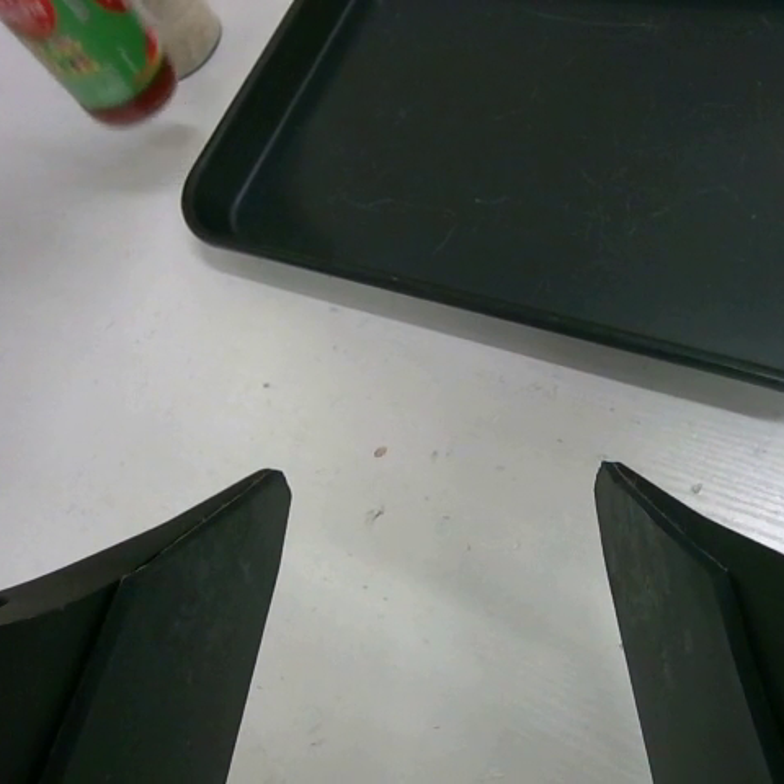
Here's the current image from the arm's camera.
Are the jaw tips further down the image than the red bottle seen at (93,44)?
yes
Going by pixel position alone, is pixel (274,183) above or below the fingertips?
above
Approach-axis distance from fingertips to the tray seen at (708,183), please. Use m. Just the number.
0.175
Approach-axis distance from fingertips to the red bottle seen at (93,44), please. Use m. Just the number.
0.240
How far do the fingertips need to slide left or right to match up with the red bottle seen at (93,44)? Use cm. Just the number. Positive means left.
16.7
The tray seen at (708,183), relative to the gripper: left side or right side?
right
